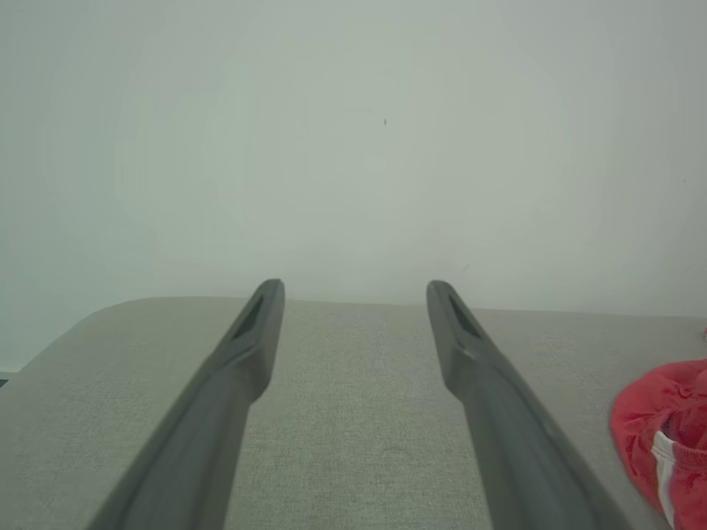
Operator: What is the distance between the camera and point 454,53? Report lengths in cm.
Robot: 54.1
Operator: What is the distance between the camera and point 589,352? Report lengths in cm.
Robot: 42.1
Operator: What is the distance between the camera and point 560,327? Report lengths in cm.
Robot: 48.0
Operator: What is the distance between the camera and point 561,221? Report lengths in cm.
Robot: 65.7
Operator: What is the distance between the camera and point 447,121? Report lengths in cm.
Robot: 57.5
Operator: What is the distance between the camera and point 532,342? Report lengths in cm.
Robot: 43.3
